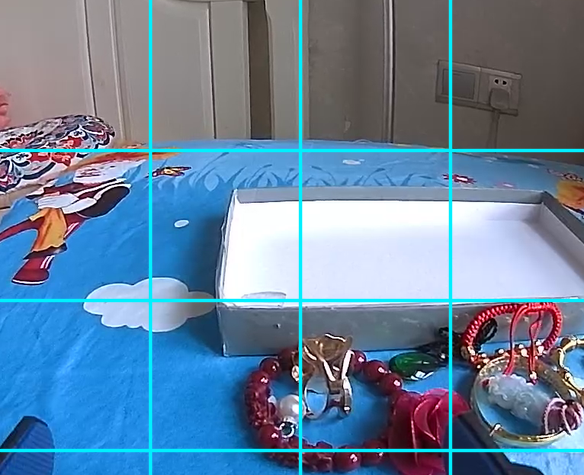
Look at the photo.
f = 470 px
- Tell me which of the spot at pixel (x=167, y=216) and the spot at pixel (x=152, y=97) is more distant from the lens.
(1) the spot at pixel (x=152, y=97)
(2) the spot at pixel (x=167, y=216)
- (1)
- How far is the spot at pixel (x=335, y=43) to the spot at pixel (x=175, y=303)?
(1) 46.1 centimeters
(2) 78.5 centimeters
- (2)
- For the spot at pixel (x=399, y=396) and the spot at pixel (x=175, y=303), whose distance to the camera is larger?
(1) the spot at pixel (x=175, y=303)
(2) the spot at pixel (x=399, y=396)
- (1)
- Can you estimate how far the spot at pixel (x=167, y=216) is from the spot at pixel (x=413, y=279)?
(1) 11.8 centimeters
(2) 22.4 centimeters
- (2)
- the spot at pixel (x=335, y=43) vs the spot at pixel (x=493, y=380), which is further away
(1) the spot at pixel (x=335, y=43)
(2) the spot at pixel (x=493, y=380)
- (1)
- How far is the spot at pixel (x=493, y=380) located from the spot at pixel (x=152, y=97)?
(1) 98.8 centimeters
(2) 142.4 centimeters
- (1)
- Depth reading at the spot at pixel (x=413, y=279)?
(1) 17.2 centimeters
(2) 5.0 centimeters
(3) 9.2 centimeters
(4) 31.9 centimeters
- (4)
